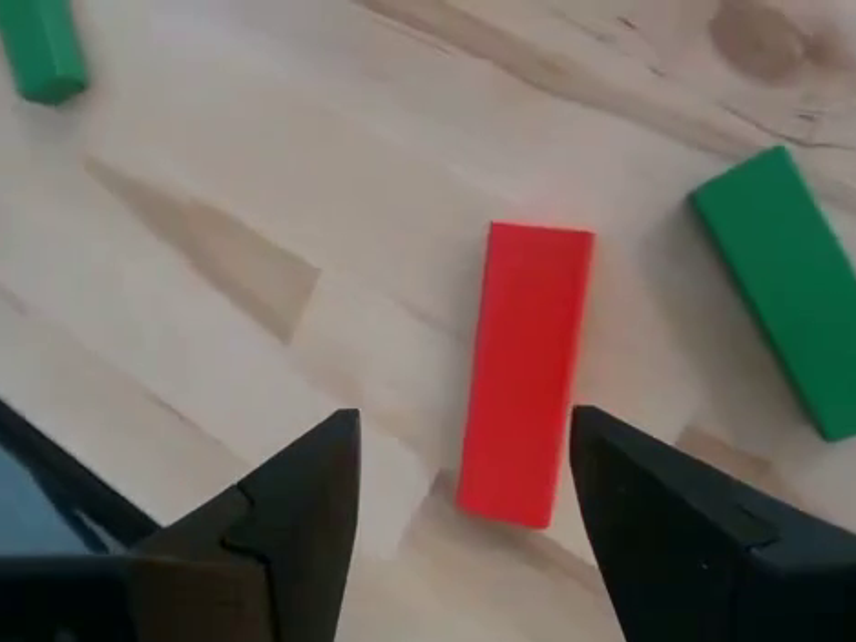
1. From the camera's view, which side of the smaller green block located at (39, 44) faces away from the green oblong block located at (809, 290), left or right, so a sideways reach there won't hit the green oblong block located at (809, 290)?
Left.
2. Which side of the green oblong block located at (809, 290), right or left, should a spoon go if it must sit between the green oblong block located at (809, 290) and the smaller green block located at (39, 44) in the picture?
Left.
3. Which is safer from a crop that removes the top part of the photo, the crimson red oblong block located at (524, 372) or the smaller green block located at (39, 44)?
The crimson red oblong block.
